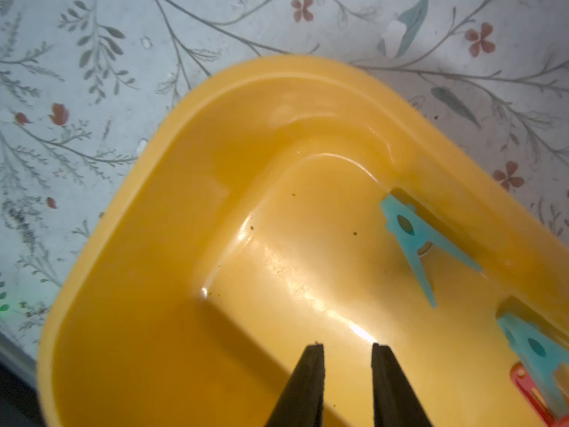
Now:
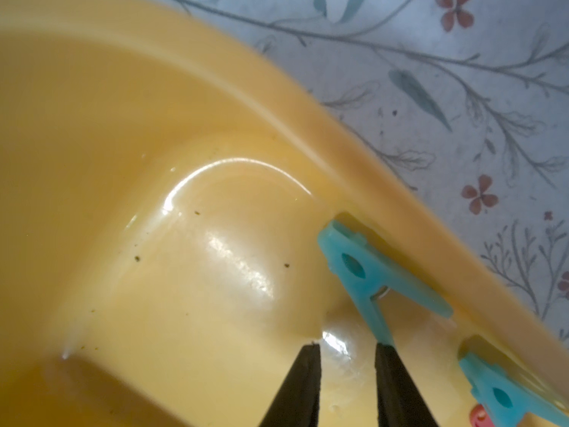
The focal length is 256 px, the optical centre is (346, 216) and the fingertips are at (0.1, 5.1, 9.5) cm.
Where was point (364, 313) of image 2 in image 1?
[415, 267]
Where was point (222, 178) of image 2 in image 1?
[311, 169]
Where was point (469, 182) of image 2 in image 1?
[498, 168]
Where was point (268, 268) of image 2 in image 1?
[340, 236]
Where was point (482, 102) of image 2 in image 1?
[505, 105]
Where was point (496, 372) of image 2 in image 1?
[532, 327]
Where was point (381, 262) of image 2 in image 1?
[427, 224]
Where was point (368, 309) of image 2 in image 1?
[418, 263]
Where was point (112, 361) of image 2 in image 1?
[228, 306]
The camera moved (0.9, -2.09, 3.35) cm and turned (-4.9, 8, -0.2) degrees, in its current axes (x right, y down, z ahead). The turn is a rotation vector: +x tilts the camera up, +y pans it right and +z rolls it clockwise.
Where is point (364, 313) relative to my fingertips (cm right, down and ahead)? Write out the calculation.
Same point in image 1: (415, 267)
Lens distortion: small
Without the rotation = (415, 267) rotated by (4.9, -8, 0.2) degrees = (377, 244)
Parallax in y = 244 - 313 = -69 px
Pixels from centre = 244 - 216 = 28 px
Depth = (focal length * move down - pixels from centre * move ahead) / parallax = (256 * (-2.09) - 28 * 3.35) / (-69) = (-535.04 - 93.8) / (-69) = -628.84 / (-69) = 9.1 cm
Right of the camera ~ 0.6 cm
Down from the camera ~ 3.3 cm
Offset = (right, down, depth) - fingertips = (0.6, 3.3, 9.1) - (0.1, 5.1, 9.5) = (0.5, -1.8, -0.4) cm
Between the fingers? no
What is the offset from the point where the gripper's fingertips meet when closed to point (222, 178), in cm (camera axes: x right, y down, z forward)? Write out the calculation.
Same point in image 1: (311, 169)
Lens distortion: small
Without the rotation = (311, 169) rotated by (4.9, -8, 0.2) degrees = (273, 144)
Parallax in x = 273 - 222 = 51 px
Pixels from centre = 273 - 346 = -73 px
Depth = (focal length * move right - pixels from centre * move ahead) / parallax = (256 * 0.9 - (-73) * 3.35) / 51 = (230.4 - (-244.55)) / 51 = 474.95 / 51 = 9.3 cm
Right of the camera = (x - centre x) * depth / focal length = (222 - 346) * 9.3 / 256 = -4.5 cm
Down from the camera = (y - centre y) * depth / focal length = (178 - 216) * 9.3 / 256 = -1.4 cm
Offset = (right, down, depth) - fingertips = (-4.5, -1.4, 9.3) - (0.1, 5.1, 9.5) = (-4.6, -6.5, -0.2) cm
Between the fingers? no
